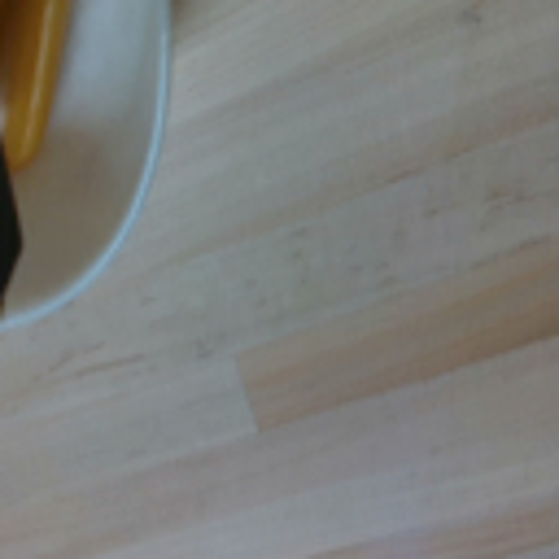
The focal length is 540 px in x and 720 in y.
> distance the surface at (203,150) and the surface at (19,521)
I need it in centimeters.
17.4 cm.
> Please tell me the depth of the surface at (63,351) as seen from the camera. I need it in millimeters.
212 mm.
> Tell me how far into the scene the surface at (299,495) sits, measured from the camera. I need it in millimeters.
252 mm.
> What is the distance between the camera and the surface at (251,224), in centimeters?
18.9 cm.
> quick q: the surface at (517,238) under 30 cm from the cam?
Yes.
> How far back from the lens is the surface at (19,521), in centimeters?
25.8 cm.
